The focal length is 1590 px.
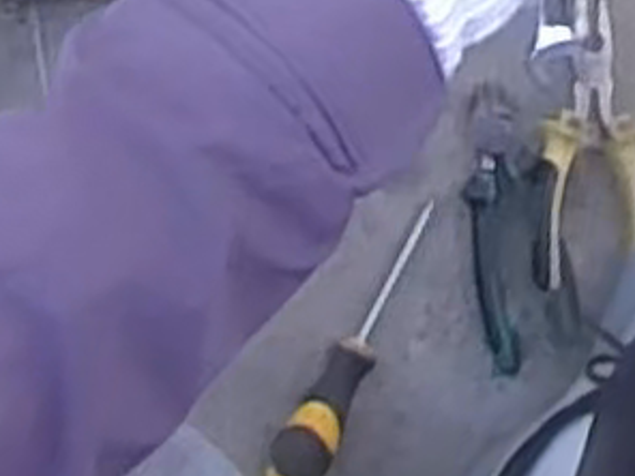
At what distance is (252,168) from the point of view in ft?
1.412

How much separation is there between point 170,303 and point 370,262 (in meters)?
0.518

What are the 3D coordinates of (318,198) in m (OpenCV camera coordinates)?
(0.000, -0.011, 0.449)

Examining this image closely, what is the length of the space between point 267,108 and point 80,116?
49 mm

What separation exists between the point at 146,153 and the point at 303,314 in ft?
1.759

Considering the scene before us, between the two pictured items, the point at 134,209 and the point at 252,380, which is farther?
the point at 252,380

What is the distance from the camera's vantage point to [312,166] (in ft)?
1.450

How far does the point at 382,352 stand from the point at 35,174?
54.6cm

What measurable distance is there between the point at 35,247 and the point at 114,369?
4.1 centimetres

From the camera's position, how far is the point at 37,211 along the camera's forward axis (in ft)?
1.366

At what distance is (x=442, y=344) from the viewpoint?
0.946 metres

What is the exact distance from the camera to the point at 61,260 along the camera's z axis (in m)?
0.414

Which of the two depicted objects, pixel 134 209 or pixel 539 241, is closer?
pixel 134 209

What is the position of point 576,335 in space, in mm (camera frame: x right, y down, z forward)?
(153, 58, 933)

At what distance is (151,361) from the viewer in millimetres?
439

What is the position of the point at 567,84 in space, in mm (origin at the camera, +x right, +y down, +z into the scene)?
(147, -90, 924)

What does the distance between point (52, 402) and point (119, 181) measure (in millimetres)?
60

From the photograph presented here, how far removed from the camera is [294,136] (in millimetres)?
436

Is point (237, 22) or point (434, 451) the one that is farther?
point (434, 451)

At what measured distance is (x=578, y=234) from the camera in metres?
0.934

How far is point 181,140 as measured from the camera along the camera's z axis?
16.51 inches
